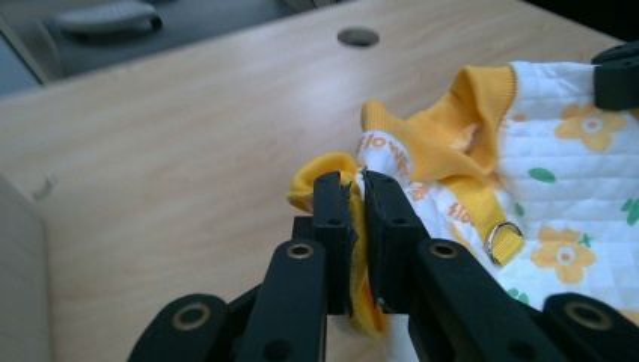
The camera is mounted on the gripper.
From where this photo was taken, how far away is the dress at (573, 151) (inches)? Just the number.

6.4

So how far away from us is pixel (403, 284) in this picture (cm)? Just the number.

7.6

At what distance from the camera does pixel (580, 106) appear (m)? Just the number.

0.164

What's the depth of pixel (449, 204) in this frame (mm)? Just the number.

167

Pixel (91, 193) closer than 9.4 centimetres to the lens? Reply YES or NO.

NO.

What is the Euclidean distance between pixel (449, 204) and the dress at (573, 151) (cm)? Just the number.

6.7

